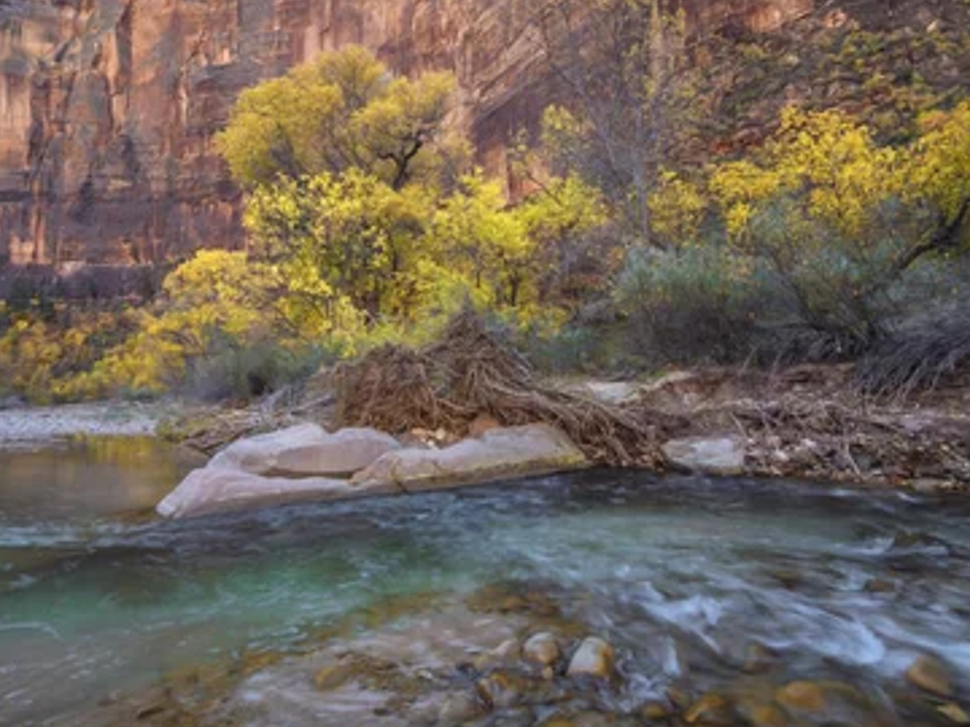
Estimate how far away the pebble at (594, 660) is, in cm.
224.8
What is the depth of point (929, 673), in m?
2.152
